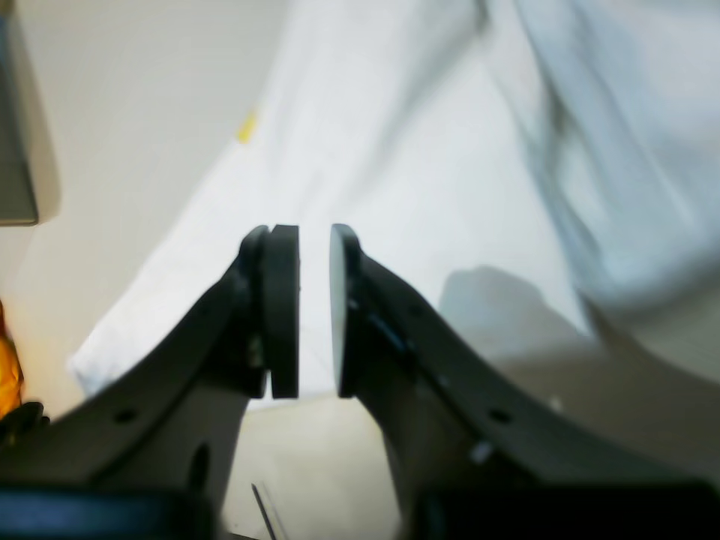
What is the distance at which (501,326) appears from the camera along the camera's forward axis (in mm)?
200

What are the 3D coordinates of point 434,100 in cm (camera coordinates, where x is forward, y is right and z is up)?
(20.5, 3.6, 8.4)

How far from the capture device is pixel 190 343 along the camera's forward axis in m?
0.072

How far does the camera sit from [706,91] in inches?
5.82

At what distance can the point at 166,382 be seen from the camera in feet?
0.206

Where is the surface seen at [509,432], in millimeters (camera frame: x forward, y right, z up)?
(56, 20, -22)

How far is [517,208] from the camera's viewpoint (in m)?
0.189

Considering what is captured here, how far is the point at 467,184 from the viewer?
0.200m

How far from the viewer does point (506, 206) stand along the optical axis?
19.1 cm

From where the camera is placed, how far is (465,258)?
206mm

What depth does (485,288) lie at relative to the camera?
20.2 cm

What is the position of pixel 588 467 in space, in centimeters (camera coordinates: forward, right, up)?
(5.1, 2.7, -2.4)
